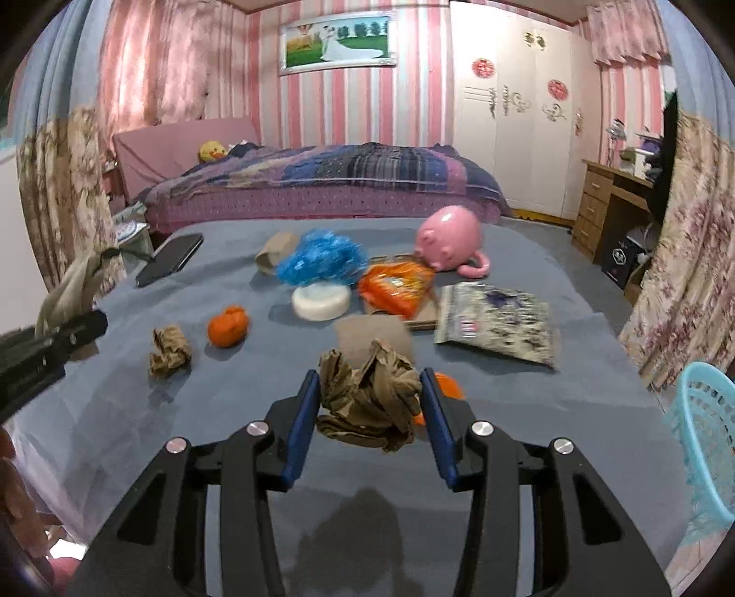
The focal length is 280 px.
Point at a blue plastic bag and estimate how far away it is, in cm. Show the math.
Position in the image: (321, 260)
Edges: (286, 258), (367, 258)
Apparent size = 367 - 286 = 81 px
Physical size ≈ 8.4 cm
Depth = focal length × physical size / apparent size = 280 × 8.4 / 81 = 29.0 cm
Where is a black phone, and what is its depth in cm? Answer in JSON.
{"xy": [170, 258], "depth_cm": 37.1}
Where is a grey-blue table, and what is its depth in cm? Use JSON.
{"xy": [528, 404], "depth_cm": 17.9}
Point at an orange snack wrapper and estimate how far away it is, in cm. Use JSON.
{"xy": [397, 287], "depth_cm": 27.8}
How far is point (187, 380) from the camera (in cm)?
19.9
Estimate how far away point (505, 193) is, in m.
2.256
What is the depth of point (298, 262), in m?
0.273
